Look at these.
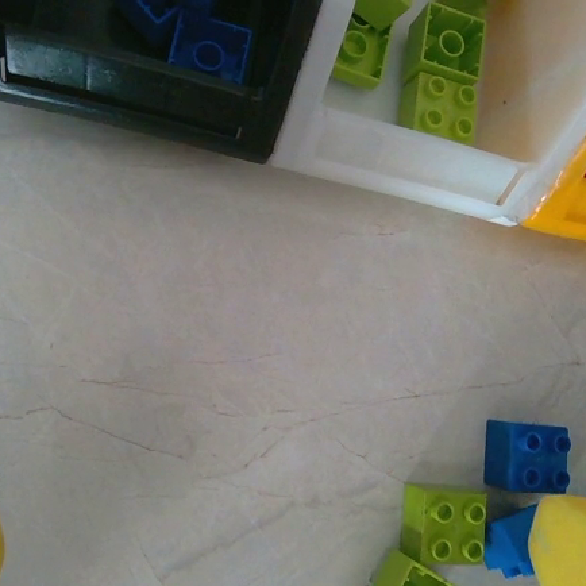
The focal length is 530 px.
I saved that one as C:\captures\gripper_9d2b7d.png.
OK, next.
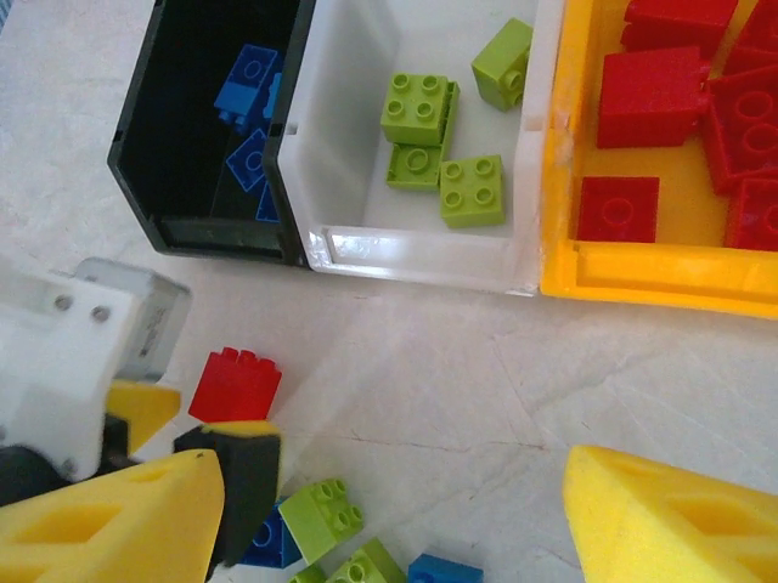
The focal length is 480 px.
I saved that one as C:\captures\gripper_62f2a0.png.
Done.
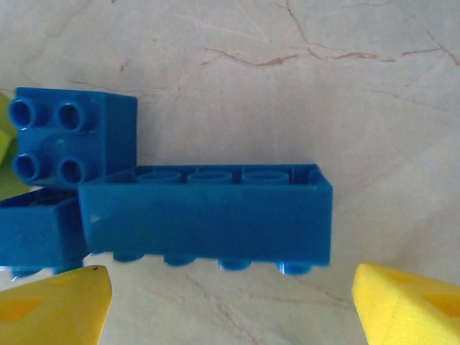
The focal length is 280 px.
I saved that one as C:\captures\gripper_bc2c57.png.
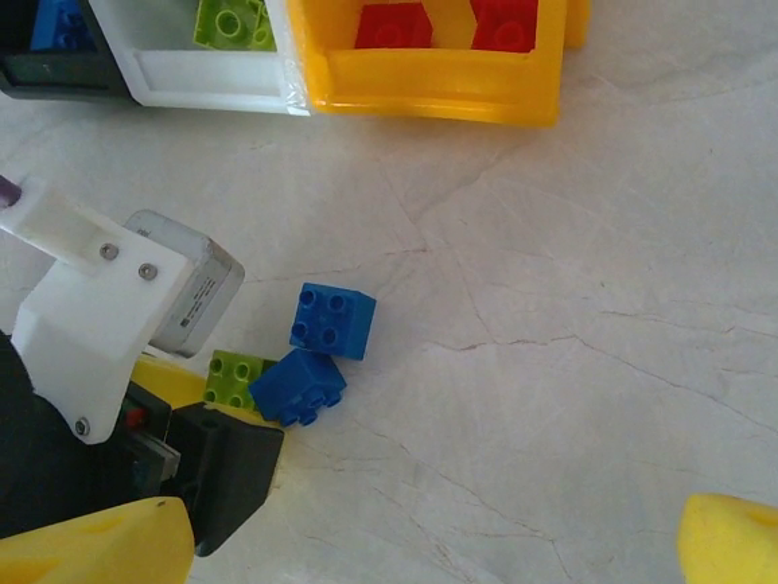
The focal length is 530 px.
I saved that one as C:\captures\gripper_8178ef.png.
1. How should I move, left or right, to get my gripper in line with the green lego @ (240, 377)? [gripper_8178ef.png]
Left
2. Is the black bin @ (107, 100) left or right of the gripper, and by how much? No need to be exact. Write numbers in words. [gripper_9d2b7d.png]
Six centimetres left
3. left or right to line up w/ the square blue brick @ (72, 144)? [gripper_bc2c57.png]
Left
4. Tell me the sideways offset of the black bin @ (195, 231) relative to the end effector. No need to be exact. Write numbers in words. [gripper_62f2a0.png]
Twelve centimetres left
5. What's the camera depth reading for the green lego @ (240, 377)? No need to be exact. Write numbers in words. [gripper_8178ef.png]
Twenty-six centimetres
